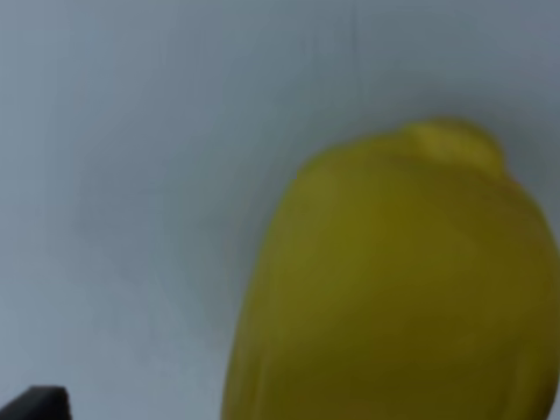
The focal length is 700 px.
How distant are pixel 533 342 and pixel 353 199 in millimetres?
39

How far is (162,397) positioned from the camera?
0.565 feet

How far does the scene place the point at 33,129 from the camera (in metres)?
0.15

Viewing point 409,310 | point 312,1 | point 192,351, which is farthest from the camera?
point 192,351

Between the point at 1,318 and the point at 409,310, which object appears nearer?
the point at 409,310

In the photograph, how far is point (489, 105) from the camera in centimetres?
15.7

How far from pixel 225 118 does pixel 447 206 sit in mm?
57

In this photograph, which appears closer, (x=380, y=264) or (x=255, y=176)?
(x=380, y=264)

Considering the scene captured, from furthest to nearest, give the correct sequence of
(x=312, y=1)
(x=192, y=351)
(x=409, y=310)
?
(x=192, y=351) → (x=312, y=1) → (x=409, y=310)

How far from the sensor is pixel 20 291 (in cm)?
16.1

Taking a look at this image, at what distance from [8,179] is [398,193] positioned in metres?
0.09

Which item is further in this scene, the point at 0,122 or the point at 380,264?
the point at 0,122

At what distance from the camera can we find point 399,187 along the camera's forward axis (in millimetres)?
119

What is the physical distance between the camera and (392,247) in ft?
0.37

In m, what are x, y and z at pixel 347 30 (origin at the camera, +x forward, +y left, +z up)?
(0.150, -0.014, 0.038)

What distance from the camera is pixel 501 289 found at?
0.374 feet

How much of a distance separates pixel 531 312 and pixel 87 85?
98 mm

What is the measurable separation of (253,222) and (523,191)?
2.43 inches

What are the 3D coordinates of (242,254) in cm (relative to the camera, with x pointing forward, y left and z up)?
(16.3, 0.9, -1.0)

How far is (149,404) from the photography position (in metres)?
0.17

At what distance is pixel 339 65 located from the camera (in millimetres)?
152

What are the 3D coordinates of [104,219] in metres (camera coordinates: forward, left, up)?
(0.158, 0.039, -0.002)

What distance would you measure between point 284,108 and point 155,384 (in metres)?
0.07
